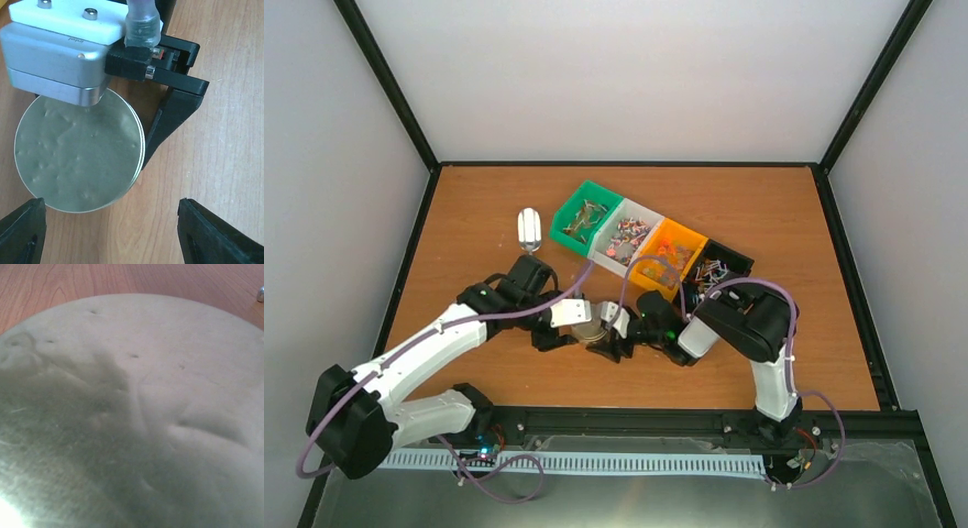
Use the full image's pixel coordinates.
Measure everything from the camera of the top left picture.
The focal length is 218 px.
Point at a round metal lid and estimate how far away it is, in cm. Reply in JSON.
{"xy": [78, 158], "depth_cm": 13.3}
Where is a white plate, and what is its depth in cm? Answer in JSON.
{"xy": [66, 24], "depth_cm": 8.0}
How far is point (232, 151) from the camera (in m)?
0.188
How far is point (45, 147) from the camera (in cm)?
13.7
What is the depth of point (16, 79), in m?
0.089
